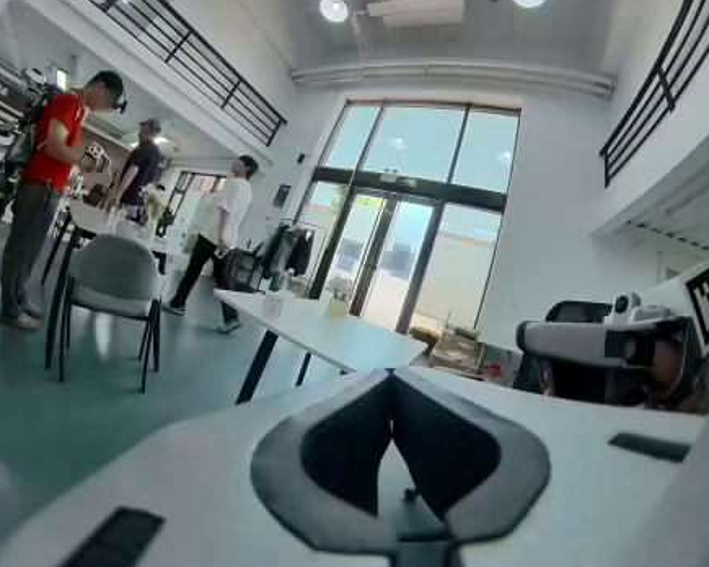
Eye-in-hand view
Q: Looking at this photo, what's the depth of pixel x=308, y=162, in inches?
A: 173.6 inches.
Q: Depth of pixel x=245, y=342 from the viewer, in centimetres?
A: 251.8 centimetres.
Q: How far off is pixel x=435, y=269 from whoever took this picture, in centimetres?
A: 346.9 centimetres.
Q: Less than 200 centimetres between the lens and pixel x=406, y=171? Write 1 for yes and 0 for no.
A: 0
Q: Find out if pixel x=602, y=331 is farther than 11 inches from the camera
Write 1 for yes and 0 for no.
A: 0
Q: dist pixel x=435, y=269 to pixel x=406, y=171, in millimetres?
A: 1770 millimetres.
